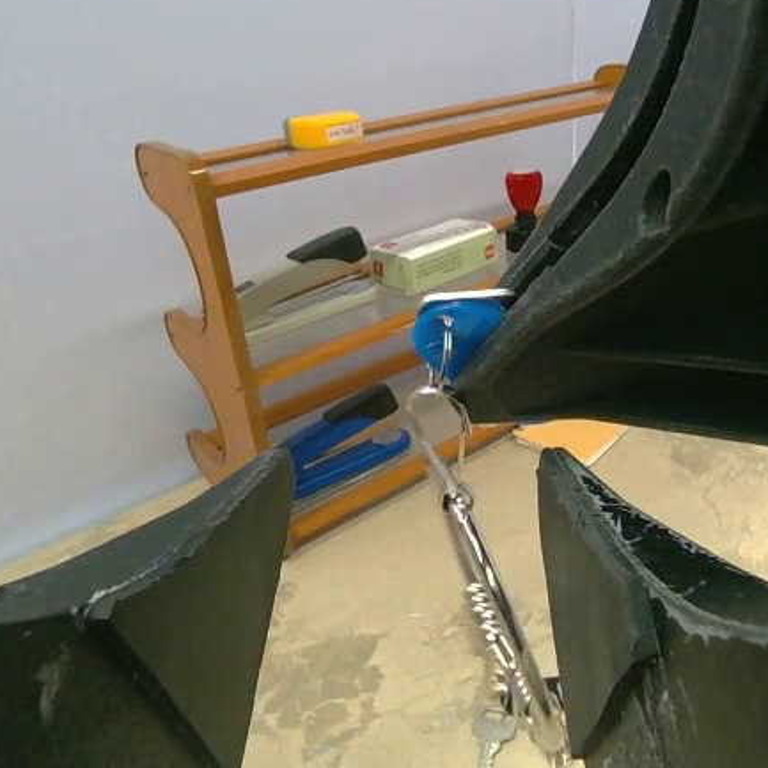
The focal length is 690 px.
Projected onto the approach axis, the distance from the fingertips to the small silver key at (493, 733) comes to 0.8 inches.
In the photo, the small silver key at (493, 733) is found to the right of the gripper.
The forward distance from the fingertips along the gripper's axis to the blue-headed key at (449, 336) is 0.7 inches.
The sideways correction needed to align the end effector with the blue-headed key at (449, 336) is 0.3 inches right.
